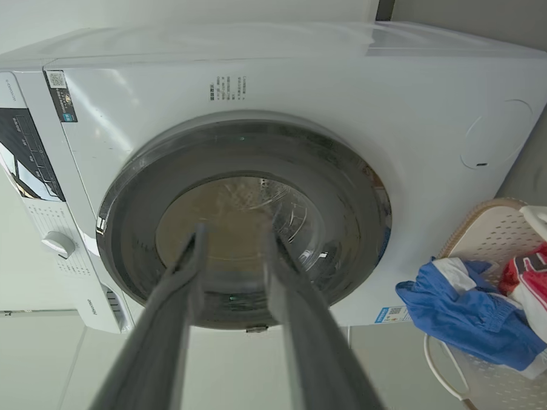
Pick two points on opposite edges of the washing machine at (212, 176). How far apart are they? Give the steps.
True size: about 80.7 cm
Opposite edges: (8, 179), (505, 174)
Size in pixels = sqrt((505 - 8)^2 + (179 - 174)^2) = 497 px
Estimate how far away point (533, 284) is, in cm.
36.5
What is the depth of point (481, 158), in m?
0.464
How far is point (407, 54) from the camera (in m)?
0.372
